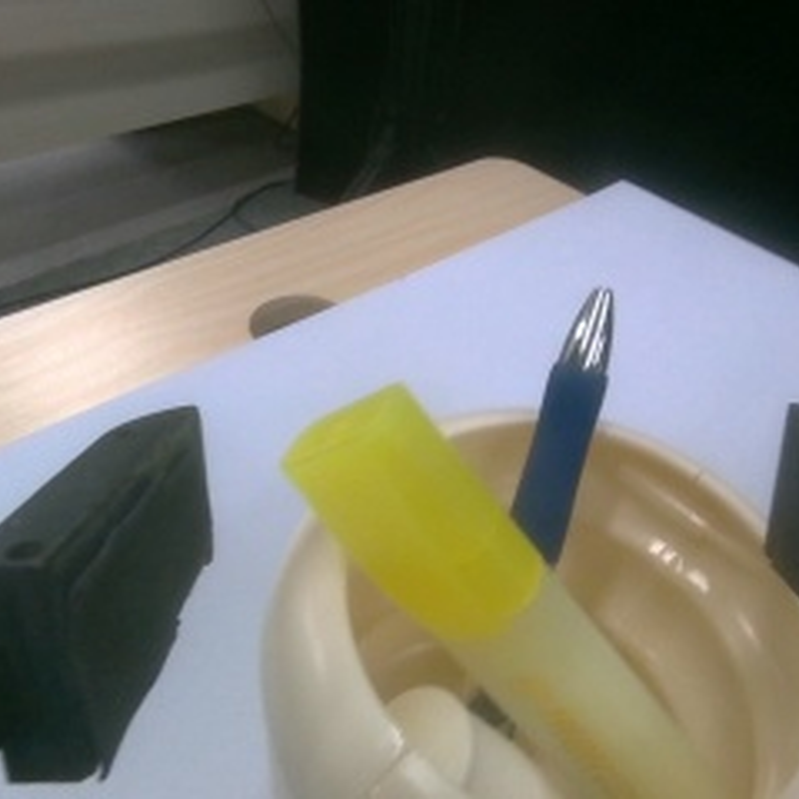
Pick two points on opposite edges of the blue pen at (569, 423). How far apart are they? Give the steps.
True span: about 1.1 cm
Endpoints: (540, 415), (594, 430)
Span in pixels = sqrt((594 - 540)^2 + (430 - 415)^2) = 56 px
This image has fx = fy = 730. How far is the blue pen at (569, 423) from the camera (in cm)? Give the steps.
Depth = focal length * true span / span in pixels = 730 * 1.1 / 56 = 14.3 cm
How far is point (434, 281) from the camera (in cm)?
35.9
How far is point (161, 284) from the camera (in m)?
0.37
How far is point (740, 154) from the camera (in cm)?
73.6
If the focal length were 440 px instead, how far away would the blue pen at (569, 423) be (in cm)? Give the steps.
Depth = focal length * true span / span in pixels = 440 * 1.1 / 56 = 8.6 cm
